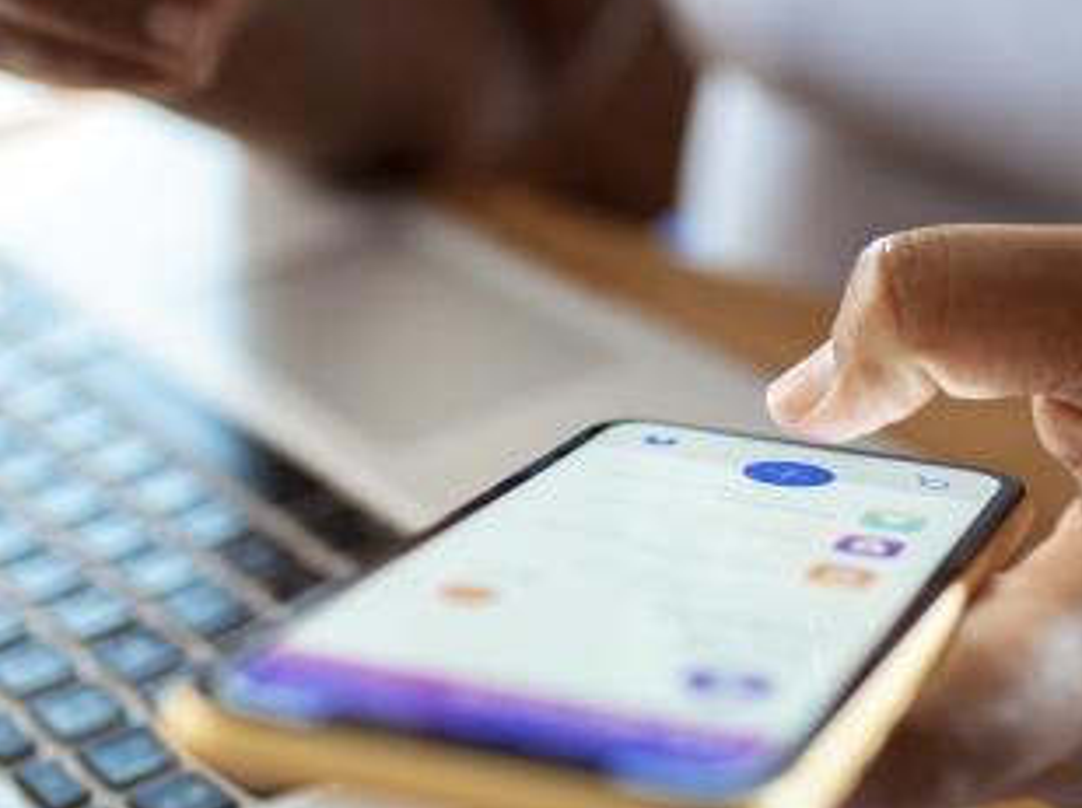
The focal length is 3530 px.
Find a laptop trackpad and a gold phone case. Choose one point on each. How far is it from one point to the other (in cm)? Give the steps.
Laptop trackpad: at (397, 341), depth ≈ 82.3 cm
Gold phone case: at (572, 788), depth ≈ 49.3 cm
Offset in the image plane ≈ 7.9 cm
Depth offset = 82.3 − 49.3 = 33.0 cm
Total distance = √(offset in the image plane² + depth offset²) = √(7.9² + 33.0²) = 33.9 cm
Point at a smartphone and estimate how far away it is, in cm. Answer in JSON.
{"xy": [625, 638], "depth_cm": 53.1}
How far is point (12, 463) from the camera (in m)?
0.754
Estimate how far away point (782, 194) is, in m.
1.004
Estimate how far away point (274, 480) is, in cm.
74.9
